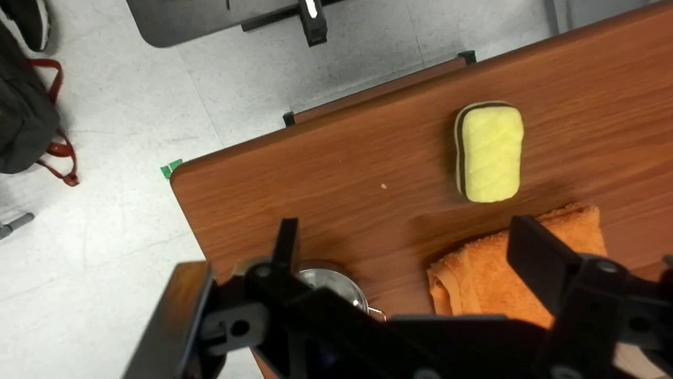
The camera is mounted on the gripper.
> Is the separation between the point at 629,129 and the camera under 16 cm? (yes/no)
No
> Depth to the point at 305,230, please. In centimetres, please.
Around 37.6 cm.
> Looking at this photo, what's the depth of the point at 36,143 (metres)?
Roughly 1.025 m.
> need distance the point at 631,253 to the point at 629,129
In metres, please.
I'd say 0.130 m.
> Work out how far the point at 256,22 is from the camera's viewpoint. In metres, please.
Looks like 0.985 m.
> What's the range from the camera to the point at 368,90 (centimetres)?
Estimated at 100.4 cm.
